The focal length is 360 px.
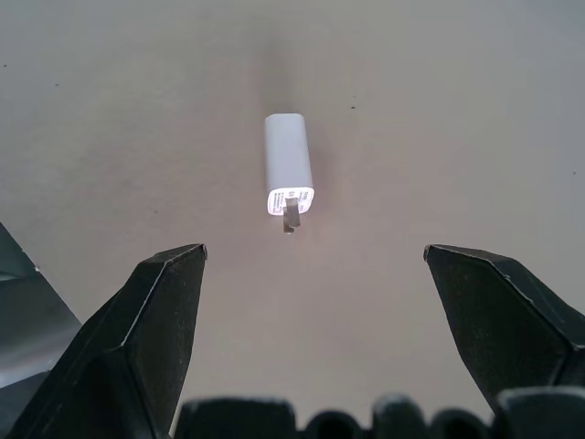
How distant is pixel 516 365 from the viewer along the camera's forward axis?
6.7 centimetres

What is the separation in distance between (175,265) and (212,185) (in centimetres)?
15.0

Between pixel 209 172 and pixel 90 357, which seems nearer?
pixel 90 357

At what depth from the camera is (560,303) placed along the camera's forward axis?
6.5 cm

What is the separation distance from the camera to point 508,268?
7.3cm

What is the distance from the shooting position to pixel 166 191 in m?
0.222

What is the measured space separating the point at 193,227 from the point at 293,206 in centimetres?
6.2

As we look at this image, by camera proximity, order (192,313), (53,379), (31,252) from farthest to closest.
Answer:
(31,252) > (192,313) > (53,379)

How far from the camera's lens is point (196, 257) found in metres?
0.098

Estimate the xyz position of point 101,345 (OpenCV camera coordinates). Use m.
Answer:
(-0.031, 0.021, 0.059)

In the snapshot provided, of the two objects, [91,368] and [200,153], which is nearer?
[91,368]

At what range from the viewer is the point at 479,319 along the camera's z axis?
0.254 ft

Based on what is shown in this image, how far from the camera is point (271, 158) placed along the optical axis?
0.657ft

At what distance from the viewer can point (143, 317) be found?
0.063m

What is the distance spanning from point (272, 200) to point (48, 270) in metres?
0.134

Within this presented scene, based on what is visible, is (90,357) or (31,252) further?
(31,252)

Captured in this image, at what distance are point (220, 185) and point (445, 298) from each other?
0.530 ft

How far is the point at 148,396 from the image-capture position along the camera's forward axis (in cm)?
6.3

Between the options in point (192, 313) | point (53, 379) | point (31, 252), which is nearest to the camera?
point (53, 379)

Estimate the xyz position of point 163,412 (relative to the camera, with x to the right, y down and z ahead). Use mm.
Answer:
(-24, 37, 68)

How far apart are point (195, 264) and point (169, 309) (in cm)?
2.2

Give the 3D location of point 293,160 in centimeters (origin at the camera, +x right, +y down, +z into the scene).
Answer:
(0.4, -3.3, 19.9)
